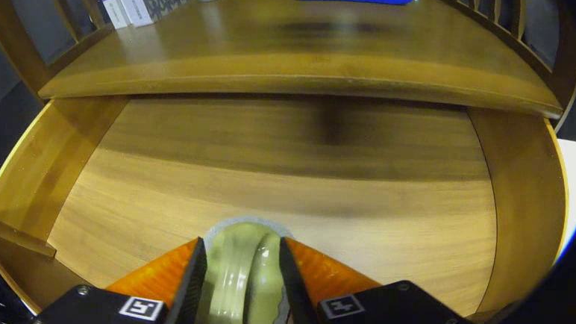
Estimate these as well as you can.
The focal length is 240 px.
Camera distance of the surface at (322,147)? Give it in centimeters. 23.9 centimeters
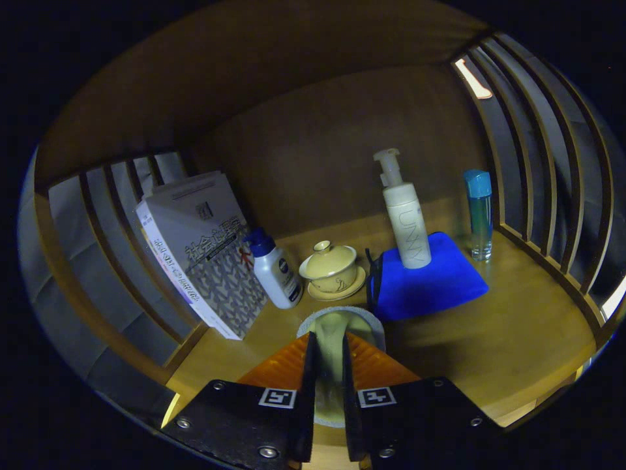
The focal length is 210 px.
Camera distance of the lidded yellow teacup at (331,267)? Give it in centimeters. 25.9 centimeters
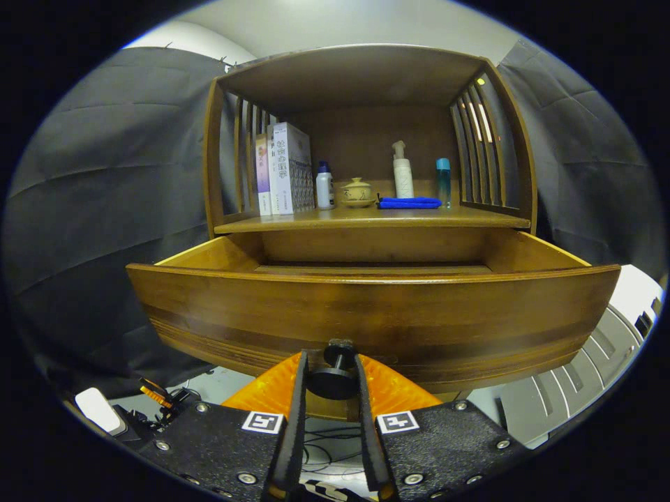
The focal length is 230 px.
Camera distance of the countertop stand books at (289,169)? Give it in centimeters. 46.1 centimeters
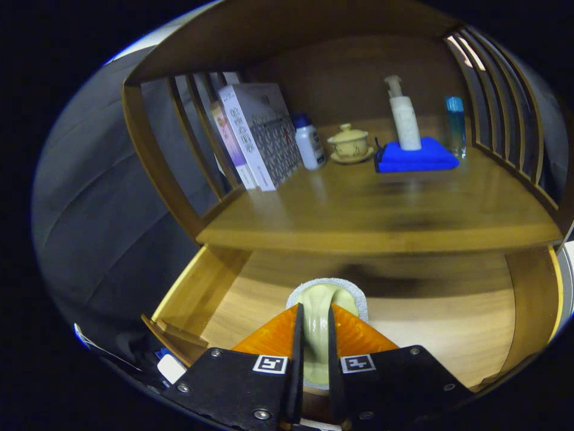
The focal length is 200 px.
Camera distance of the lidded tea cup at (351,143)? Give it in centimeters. 31.4 centimeters
